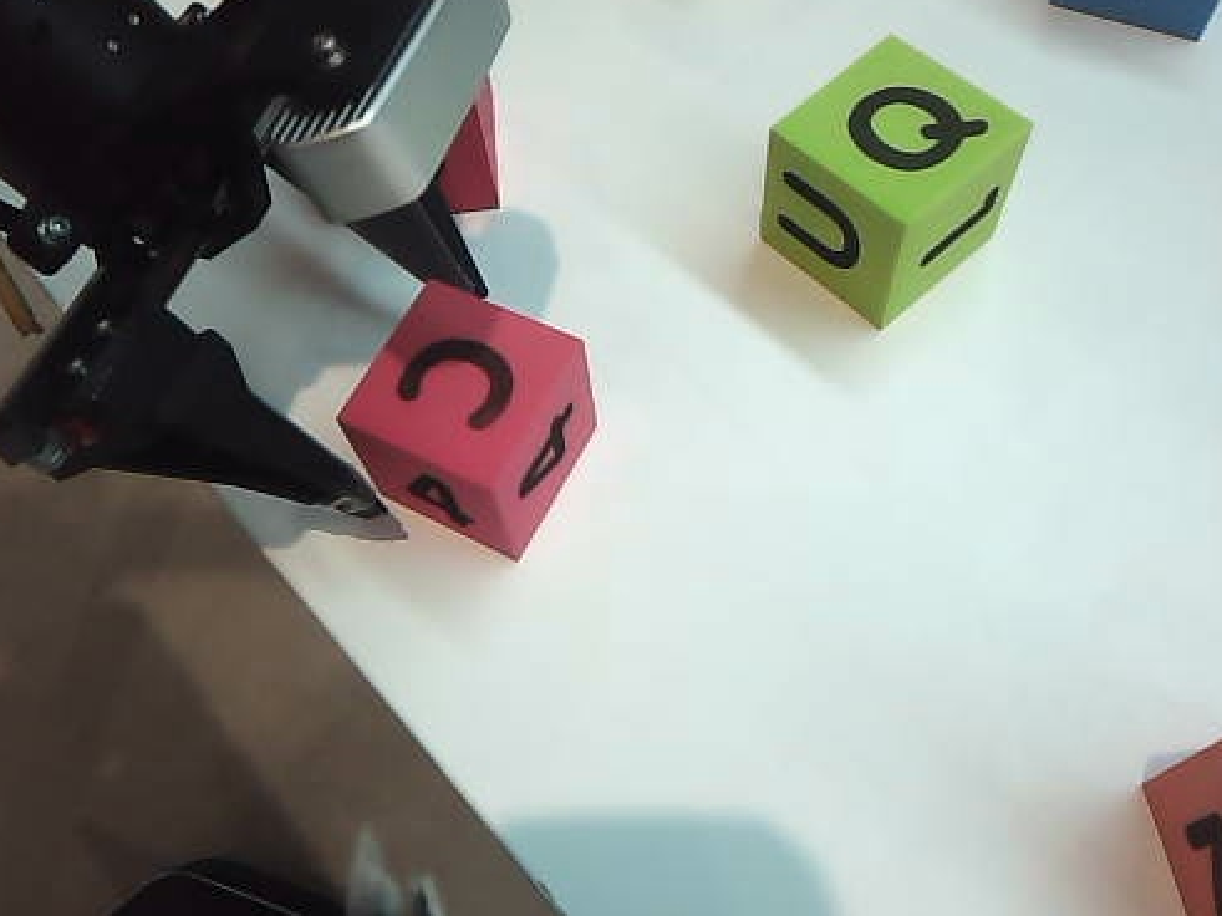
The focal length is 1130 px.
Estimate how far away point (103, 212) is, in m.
0.266
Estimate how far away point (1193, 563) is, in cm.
30.6
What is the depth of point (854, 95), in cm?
32.8
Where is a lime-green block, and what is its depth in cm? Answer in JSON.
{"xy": [892, 172], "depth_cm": 31.4}
